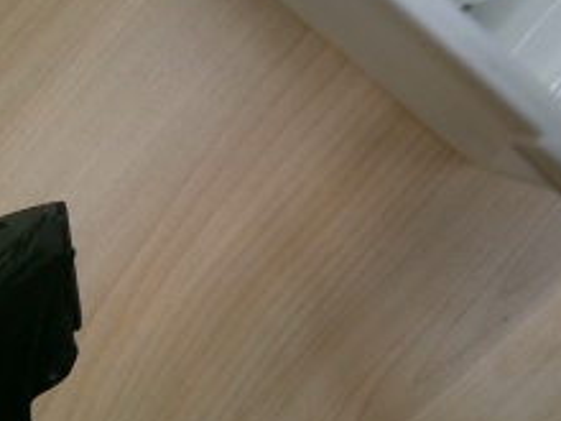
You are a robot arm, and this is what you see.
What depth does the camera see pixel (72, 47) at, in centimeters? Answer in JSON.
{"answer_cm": 21.1}
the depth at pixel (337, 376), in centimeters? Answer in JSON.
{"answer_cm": 22.5}
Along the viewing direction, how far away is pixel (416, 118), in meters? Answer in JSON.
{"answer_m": 0.211}
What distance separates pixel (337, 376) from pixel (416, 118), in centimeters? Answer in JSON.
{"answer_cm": 10.8}
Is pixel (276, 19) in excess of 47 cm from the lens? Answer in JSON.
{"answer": false}
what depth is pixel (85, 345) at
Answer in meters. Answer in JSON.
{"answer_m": 0.226}
